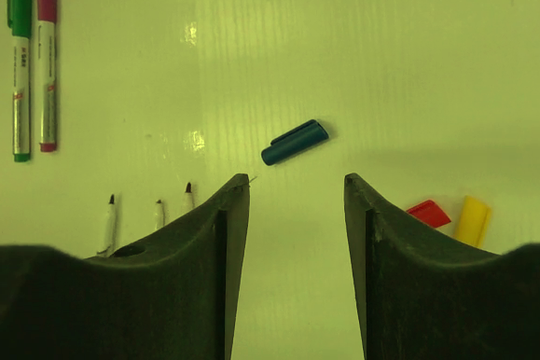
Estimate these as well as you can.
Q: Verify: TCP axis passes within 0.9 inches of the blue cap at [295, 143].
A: No
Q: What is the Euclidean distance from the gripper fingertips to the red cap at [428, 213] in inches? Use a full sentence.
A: The Euclidean distance from the gripper fingertips to the red cap at [428, 213] is 3.3 inches.
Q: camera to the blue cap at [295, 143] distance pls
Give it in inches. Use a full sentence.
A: In camera coordinates, the blue cap at [295, 143] has a depth of 8.4 inches.
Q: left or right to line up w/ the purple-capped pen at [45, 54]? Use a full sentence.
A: In this image, the purple-capped pen at [45, 54] sits on the gripper's left.
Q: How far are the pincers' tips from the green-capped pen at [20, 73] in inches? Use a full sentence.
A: The green-capped pen at [20, 73] is located 10.5 inches from the end effector's fingertips.
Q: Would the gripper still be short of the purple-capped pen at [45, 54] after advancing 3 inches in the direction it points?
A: Yes
